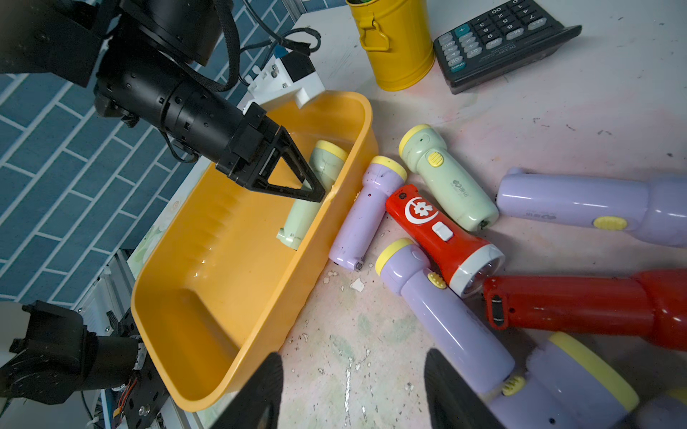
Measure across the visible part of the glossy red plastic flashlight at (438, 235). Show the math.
Real span: about 11.3 cm
Edge pixels: (394, 193), (484, 278)
Span in pixels = sqrt((484 - 394)^2 + (278 - 193)^2) = 124 px
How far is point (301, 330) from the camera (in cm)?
27.8
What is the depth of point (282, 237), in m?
0.305
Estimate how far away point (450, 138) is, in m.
0.295
